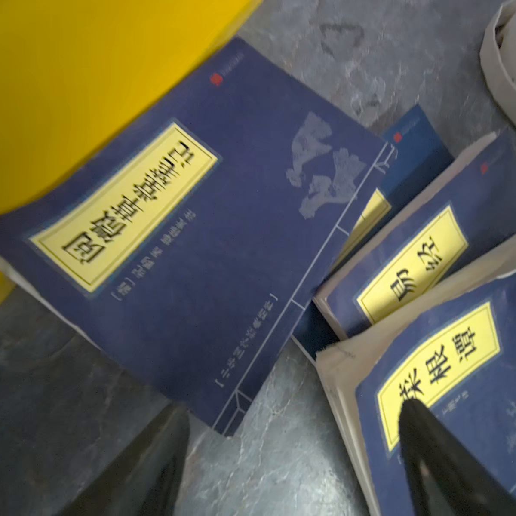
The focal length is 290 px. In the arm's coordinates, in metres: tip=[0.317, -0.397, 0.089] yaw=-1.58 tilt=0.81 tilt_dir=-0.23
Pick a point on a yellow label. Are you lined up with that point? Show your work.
Yellow label: pixel (90, 241)
Where the gripper would land if lowered vertically: (256, 395)
Offset right in the picture ≈ -0.085 m
Offset up in the picture ≈ 0.068 m
Picture right, in the arm's axes = (cos(yaw), sin(yaw)) = (cos(-1.58), sin(-1.58)) = (-0.009, -1.000)
Picture up, in the arm's axes = (-sin(yaw), cos(yaw)) = (1.000, -0.009)
Move = offset right · picture right + offset up · picture up = -0.085 · (-0.009, -1.000) + 0.068 · (1.000, -0.009) = (0.069, 0.084) m
Goal = tip + move = (0.317, -0.397) + (0.069, 0.084) = (0.386, -0.313) m
Distance to move = √(0.069² + 0.084²) = 0.109 m
Lined up (within 0.02 m)? 0.109 ≥ 0.02, so no
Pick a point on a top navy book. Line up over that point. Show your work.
Top navy book: pixel (179, 250)
Where the gripper would land if lowered vertically: (256, 395)
Offset right in the picture ≈ -0.046 m
Offset up in the picture ≈ 0.068 m
Picture right, in the arm's axes = (cos(yaw), sin(yaw)) = (cos(-1.58), sin(-1.58)) = (-0.009, -1.000)
Picture up, in the arm's axes = (-sin(yaw), cos(yaw)) = (1.000, -0.009)
Move = offset right · picture right + offset up · picture up = -0.046 · (-0.009, -1.000) + 0.068 · (1.000, -0.009) = (0.068, 0.045) m
Goal = tip + move = (0.317, -0.397) + (0.068, 0.045) = (0.385, -0.352) m
Distance to move = √(0.068² + 0.045²) = 0.082 m
Lined up already (within 0.02 m)? 0.082 ≥ 0.02, so no
